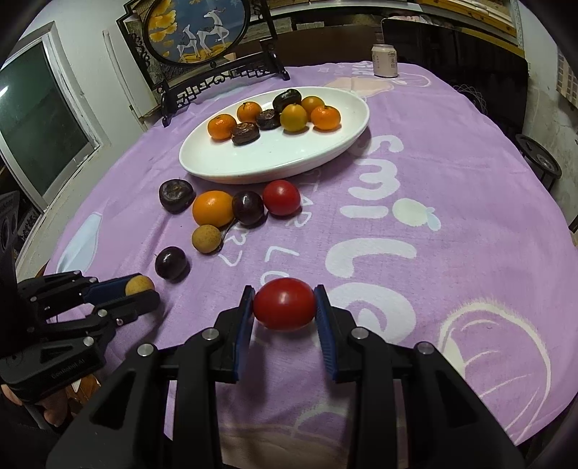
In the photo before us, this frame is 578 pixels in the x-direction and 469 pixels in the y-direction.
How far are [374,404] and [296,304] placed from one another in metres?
0.062

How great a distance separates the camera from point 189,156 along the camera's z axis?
0.857ft

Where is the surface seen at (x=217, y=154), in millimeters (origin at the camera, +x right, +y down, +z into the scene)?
(-98, -110, 280)

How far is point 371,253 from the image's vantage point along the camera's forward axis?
152 mm

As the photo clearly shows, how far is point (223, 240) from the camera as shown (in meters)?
0.192

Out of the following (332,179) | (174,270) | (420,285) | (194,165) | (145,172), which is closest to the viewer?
(420,285)

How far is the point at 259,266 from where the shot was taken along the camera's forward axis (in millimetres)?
167

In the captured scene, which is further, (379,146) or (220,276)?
(379,146)

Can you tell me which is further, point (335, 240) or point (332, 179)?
point (332, 179)

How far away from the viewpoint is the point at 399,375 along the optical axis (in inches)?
2.43

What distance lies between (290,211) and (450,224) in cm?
13.5

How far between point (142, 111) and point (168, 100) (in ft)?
3.354

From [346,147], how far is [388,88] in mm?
289

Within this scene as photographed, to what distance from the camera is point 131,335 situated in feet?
0.469

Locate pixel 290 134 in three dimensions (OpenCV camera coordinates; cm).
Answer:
(0.2, -13.2, 27.1)

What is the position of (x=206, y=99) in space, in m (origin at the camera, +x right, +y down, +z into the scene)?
(-0.253, -0.422, 0.564)

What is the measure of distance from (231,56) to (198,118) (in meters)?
0.943

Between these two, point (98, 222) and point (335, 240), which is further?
point (98, 222)

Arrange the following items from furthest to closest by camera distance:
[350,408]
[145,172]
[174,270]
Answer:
[145,172], [174,270], [350,408]

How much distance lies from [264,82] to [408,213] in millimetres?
588

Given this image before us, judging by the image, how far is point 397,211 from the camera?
0.167 metres

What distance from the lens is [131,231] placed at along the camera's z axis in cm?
23.0

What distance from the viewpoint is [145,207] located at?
0.834 feet
